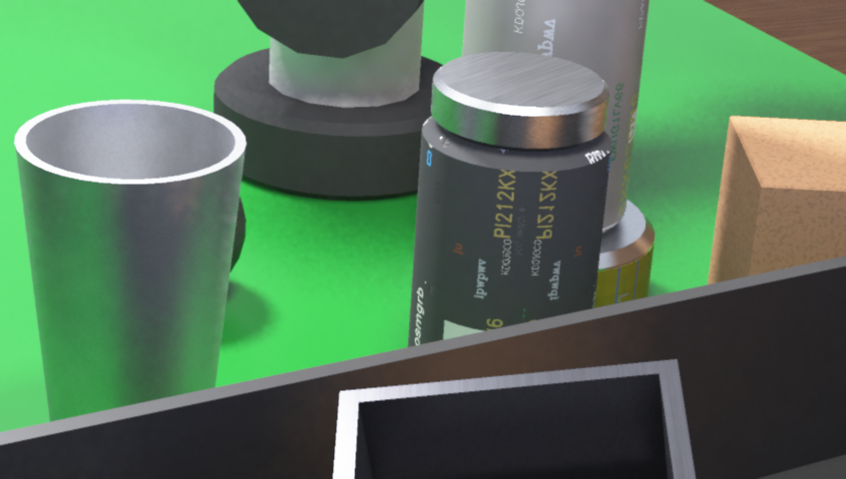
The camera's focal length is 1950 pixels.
**depth from camera for the jar seen at (509, 195)
[A] 0.428 m
[B] 0.623 m
[C] 0.294 m
[D] 0.202 m**
[B] 0.623 m

**Estimate how far the jar seen at (509, 195) lies from the cup seen at (129, 247) in the physical scene.
[A] 0.130 m
[B] 0.063 m
[C] 0.031 m**
[A] 0.130 m

**What's the camera's distance to the point at (255, 36)?
[A] 1.023 m
[B] 0.511 m**
[A] 1.023 m

